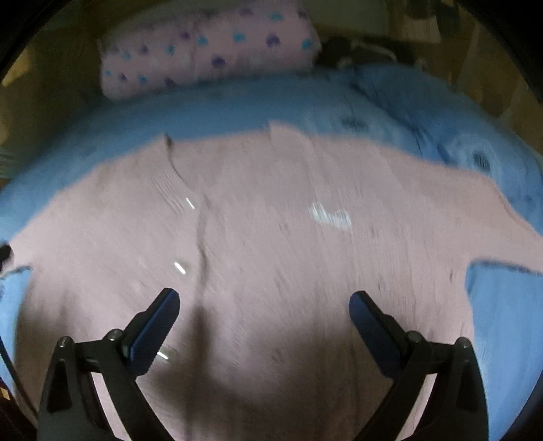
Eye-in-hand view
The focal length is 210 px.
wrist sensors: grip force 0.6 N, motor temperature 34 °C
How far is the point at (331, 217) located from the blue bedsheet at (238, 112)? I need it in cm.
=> 29.4 cm.
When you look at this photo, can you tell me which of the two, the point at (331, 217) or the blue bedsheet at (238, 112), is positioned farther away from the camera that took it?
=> The blue bedsheet.
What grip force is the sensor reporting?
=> The grip force reads 0.6 N.
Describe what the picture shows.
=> A pale pink long-sleeved garment lies spread out on blue bedding, with a pink patterned pillow behind it and two black gripper fingers in front.
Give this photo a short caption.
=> Long-sleeved top laid out flat
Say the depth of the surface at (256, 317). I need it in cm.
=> 12.1 cm.
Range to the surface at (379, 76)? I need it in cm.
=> 39.5 cm.
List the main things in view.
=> pale pink top, blue bedding, patterned pillow, black gripper fingers
